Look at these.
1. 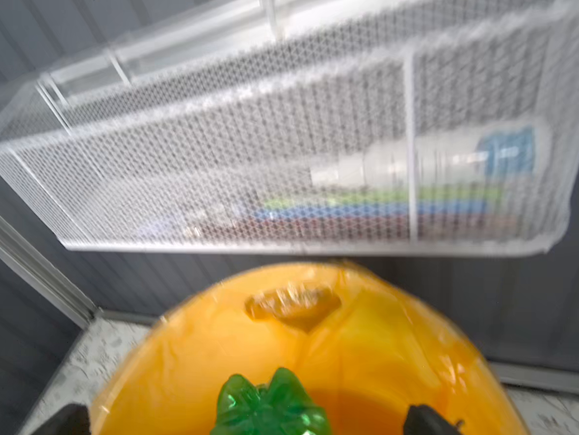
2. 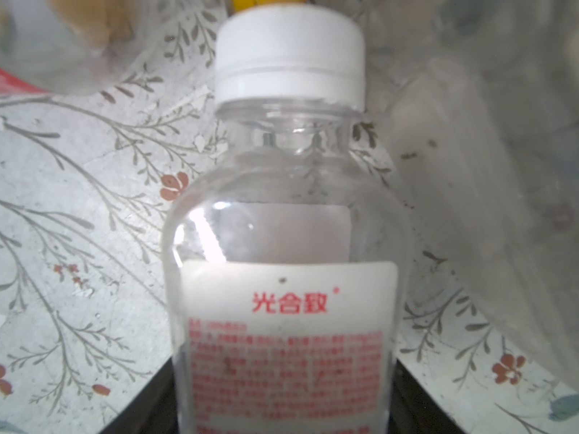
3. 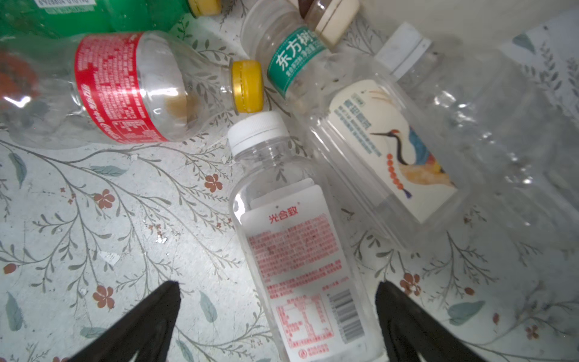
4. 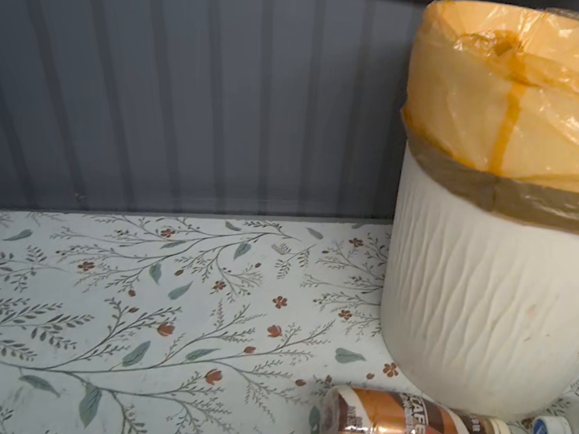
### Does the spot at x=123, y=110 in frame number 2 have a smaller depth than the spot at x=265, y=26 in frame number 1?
Yes.

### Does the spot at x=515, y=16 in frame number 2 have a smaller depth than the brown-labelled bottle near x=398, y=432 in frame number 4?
Yes.

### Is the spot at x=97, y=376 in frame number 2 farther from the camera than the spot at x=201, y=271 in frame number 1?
No.

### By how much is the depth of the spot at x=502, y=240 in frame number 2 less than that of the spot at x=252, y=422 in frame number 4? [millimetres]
278 millimetres.

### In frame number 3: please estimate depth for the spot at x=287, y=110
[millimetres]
164 millimetres.

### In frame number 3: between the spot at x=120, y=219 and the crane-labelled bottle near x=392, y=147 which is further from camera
The spot at x=120, y=219.

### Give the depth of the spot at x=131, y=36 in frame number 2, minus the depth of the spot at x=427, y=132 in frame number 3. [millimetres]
-26 millimetres.

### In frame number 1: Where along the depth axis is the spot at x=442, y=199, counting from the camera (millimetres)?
189 millimetres.

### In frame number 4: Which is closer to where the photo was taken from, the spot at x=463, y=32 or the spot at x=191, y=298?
The spot at x=463, y=32.

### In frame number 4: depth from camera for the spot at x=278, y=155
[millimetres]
607 millimetres.

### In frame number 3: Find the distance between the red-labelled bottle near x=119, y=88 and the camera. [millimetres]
103 millimetres.

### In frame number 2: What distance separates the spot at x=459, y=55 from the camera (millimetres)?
89 millimetres.

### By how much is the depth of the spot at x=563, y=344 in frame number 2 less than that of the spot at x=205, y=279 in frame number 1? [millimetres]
424 millimetres.

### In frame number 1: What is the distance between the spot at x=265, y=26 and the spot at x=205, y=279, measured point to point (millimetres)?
411 millimetres.

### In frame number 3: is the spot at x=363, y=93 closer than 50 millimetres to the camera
No.

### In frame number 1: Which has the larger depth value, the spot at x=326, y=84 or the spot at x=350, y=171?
The spot at x=350, y=171.

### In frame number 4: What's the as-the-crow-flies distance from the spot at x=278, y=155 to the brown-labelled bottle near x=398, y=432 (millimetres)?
379 millimetres.

